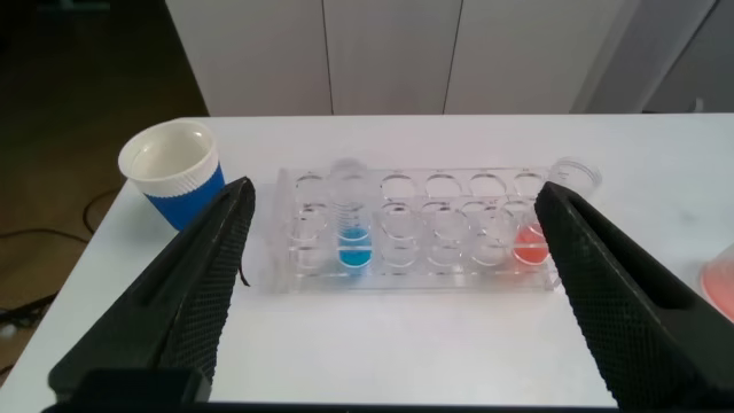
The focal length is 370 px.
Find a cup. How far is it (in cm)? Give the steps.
Pixel: (169, 155)
Edges: (146, 194), (211, 132)
Size in pixels = sqrt((211 - 146)^2 + (194 - 132)^2) = 90 px
Real size ≈ 7.4 cm
Distance from the camera = focal length * real size / size in pixels = 370 * 7.4 / 90 = 30.4 cm
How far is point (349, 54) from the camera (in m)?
1.156
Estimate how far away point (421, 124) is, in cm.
46.0
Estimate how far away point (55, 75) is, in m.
2.050
